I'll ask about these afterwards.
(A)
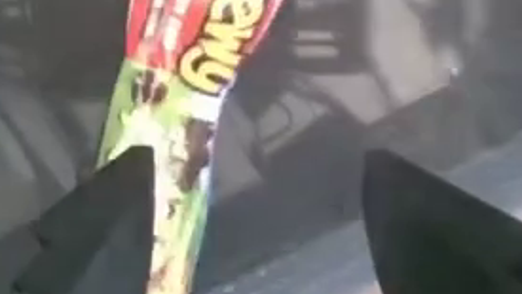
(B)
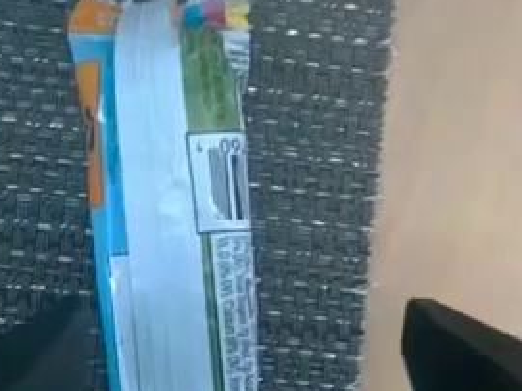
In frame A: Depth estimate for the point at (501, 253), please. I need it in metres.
Approximately 0.071 m.
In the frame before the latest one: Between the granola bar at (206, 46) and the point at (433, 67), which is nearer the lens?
The granola bar at (206, 46).
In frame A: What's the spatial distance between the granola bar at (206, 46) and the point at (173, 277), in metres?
Approximately 0.054 m.
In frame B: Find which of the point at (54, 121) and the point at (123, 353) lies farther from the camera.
The point at (54, 121).
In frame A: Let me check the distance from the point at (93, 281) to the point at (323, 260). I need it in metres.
Approximately 0.122 m.
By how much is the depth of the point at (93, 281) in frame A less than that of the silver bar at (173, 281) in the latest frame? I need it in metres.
0.048 m.
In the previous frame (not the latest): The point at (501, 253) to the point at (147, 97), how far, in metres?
Approximately 0.079 m.
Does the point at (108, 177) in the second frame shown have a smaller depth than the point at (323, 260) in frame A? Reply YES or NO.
YES.
